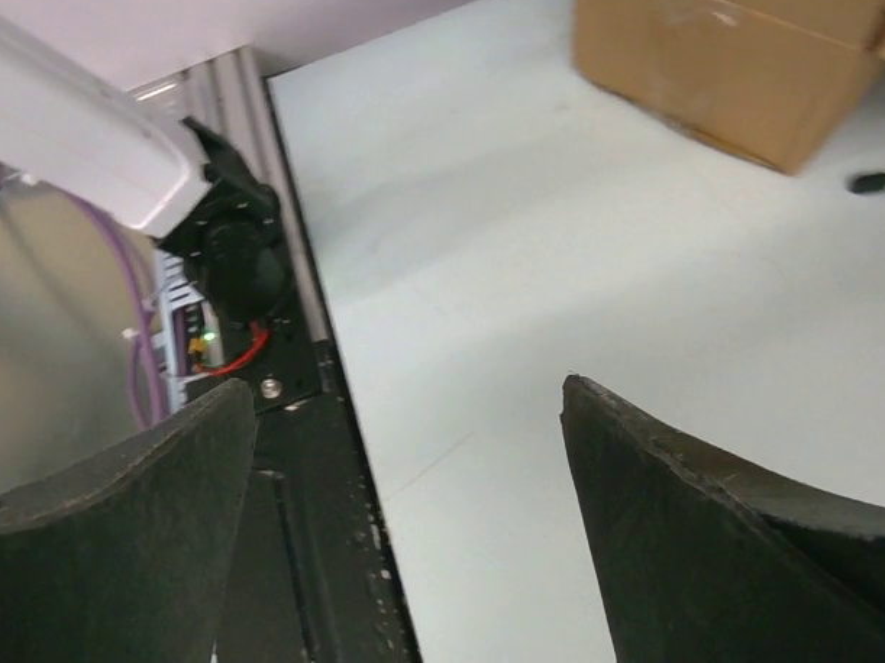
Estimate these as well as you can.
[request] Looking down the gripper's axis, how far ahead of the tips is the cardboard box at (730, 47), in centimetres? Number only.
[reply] 31.3
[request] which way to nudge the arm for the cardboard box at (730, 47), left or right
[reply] right
